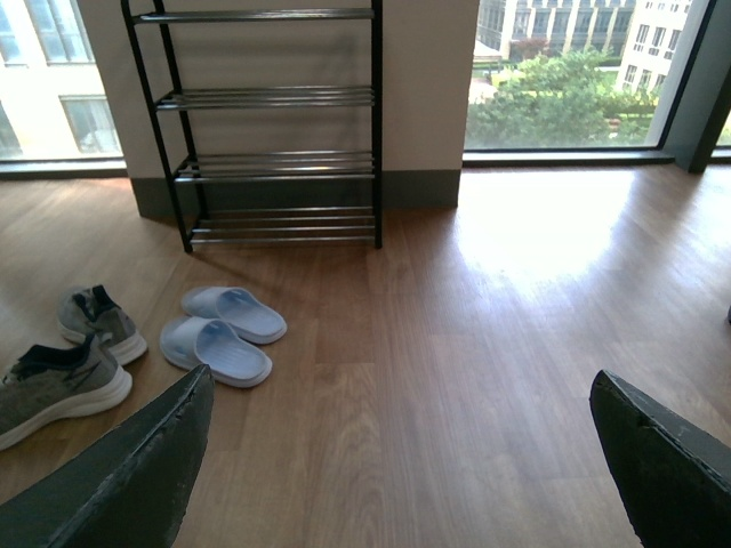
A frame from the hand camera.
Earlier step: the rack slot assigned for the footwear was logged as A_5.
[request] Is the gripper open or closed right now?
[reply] It's open.
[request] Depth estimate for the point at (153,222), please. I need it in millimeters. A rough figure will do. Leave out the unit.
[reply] 1261
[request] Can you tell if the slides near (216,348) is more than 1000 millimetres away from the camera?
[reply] No.
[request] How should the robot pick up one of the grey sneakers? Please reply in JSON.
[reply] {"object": "grey sneaker", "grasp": "pinch the upper near the heel or the collar", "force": "gentle but firm, as the fabric looks soft", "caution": "lift it level and avoid knocking the other shoe"}
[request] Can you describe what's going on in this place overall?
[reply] This is a bright room with a wood-look floor and large windows that look out on buildings and greenery. An empty black metal rack stands against the wall, with a pair of grey sneakers and a pair of light blue slippers on the floor in front of it. Two dark gripper fingers reach in from the bottom of the view.
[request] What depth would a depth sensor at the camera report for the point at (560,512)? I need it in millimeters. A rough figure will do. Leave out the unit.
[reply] 594
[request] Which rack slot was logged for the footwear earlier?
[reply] Slot A_5
